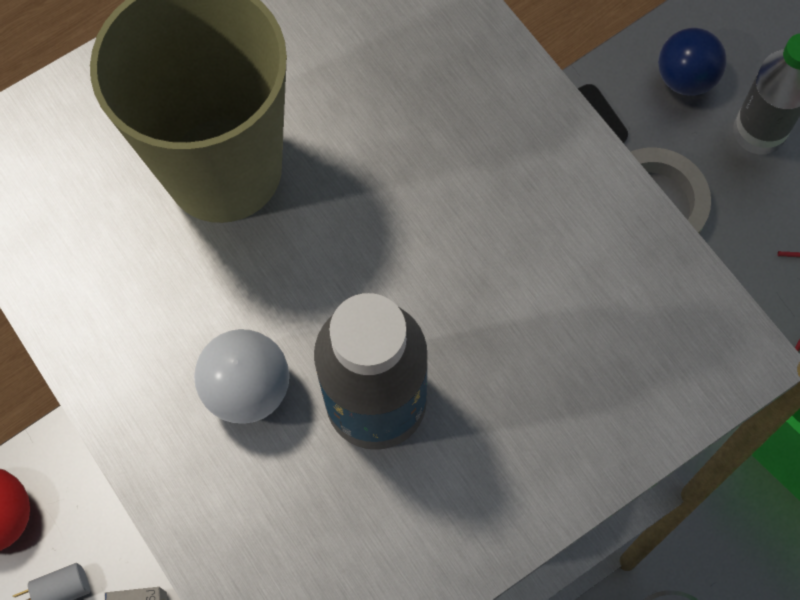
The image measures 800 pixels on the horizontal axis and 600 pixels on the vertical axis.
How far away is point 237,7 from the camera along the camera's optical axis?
568 millimetres

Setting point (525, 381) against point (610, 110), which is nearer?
point (525, 381)

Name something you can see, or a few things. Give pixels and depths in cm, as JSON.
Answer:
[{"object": "ball", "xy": [692, 61], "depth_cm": 125.5}, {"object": "bottle", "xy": [372, 371], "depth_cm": 50.9}]

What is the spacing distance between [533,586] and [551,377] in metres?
0.292

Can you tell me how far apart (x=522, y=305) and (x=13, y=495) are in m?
0.662

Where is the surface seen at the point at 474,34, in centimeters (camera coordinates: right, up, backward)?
(3.9, 13.8, -67.0)

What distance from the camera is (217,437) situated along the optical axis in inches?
23.54

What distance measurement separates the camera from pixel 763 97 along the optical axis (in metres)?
1.202

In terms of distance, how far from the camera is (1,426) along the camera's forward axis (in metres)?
2.084

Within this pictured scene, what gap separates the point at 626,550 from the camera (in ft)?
3.636

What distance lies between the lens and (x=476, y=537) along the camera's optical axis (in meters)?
0.580

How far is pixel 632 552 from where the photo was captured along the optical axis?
1078 millimetres

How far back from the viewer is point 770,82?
1183mm

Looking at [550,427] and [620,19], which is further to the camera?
[620,19]

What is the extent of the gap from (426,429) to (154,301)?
0.477 ft

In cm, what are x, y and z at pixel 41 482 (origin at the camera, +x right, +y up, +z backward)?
(-32.9, -16.7, -118.3)

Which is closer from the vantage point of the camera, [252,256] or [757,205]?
[252,256]

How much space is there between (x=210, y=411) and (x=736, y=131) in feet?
2.791
